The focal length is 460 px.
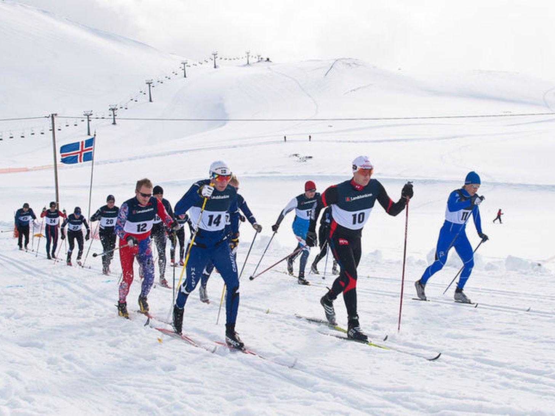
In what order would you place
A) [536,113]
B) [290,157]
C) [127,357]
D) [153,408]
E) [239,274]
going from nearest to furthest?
[153,408] → [127,357] → [239,274] → [290,157] → [536,113]

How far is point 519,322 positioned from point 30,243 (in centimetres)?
1815

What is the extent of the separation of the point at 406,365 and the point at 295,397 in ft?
4.60

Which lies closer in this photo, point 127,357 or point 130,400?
point 130,400

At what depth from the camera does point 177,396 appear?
166 inches

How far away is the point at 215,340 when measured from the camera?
586 centimetres

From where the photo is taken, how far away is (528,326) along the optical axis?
20.6 ft

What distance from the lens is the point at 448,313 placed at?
277 inches

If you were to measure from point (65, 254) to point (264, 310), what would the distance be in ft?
36.1

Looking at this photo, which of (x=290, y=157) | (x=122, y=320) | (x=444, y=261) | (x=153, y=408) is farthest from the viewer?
(x=290, y=157)

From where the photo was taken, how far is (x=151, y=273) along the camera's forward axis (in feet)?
23.7

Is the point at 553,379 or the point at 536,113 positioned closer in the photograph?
the point at 553,379

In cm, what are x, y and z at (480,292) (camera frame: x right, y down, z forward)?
(389, 163, 874)

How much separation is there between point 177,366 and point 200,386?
61 cm

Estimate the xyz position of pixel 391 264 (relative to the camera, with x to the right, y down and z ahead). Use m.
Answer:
(3.17, 1.58, 12.77)

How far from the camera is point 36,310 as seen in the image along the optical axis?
7126 mm

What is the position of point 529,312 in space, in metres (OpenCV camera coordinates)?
(3.88, 1.61, 7.02)

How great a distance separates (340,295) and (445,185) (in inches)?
1052

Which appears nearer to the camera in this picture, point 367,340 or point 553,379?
point 553,379

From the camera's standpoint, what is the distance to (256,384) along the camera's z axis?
448 cm

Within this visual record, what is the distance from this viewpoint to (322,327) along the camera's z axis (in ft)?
20.9

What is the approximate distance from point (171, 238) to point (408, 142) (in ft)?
142

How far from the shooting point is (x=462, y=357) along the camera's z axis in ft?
17.0
